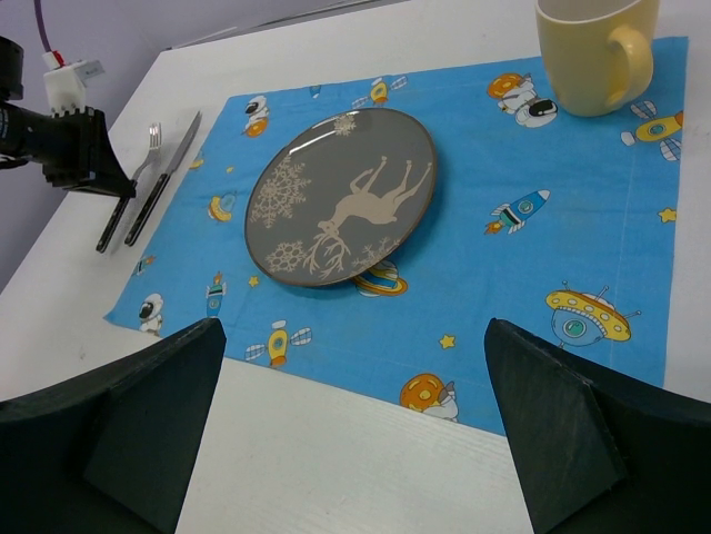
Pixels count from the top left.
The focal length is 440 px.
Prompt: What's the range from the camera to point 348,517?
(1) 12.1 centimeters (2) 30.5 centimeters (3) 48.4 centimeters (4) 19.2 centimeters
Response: (2) 30.5 centimeters

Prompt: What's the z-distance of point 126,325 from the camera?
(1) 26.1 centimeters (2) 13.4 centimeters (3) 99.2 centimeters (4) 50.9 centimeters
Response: (4) 50.9 centimeters

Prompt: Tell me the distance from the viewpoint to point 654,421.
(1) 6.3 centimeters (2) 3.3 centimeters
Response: (1) 6.3 centimeters

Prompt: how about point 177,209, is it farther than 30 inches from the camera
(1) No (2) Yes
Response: (1) No

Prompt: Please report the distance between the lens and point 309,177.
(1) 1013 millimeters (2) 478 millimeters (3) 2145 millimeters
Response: (2) 478 millimeters

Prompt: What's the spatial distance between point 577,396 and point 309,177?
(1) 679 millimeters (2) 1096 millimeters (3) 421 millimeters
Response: (3) 421 millimeters

